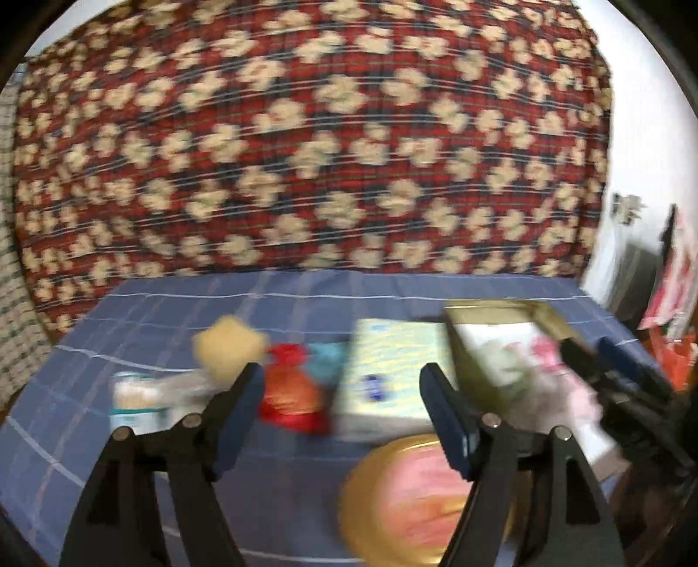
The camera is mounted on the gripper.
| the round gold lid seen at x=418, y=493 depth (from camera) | 13 cm |
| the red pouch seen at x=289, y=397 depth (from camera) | 22 cm |
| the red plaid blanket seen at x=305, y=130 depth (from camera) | 36 cm |
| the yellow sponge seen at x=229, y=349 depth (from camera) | 26 cm |
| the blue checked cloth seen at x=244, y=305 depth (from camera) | 40 cm |
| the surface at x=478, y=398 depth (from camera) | 21 cm |
